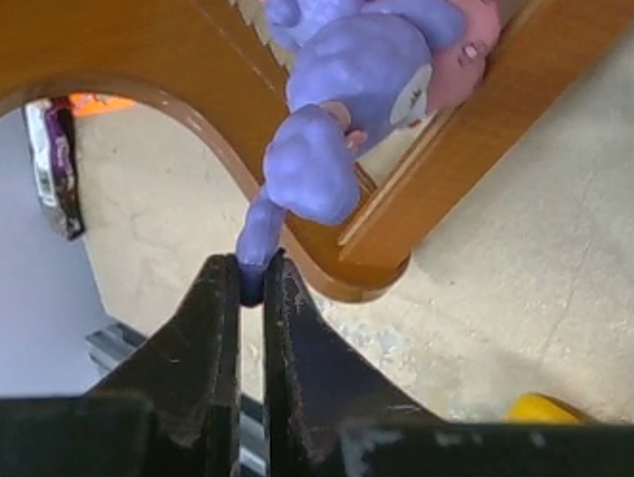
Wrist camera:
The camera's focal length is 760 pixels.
Query: Distance of the purple toy at (368, 18) from the lens?
Result: Depth: 15.0 cm.
Query: Need the farther of the spot at (207, 35) and the spot at (8, 106) from the camera.
Result: The spot at (207, 35).
Query: How much is the distance from the spot at (349, 297) to the purple toy at (368, 18)?
Result: Looks like 11.6 cm.
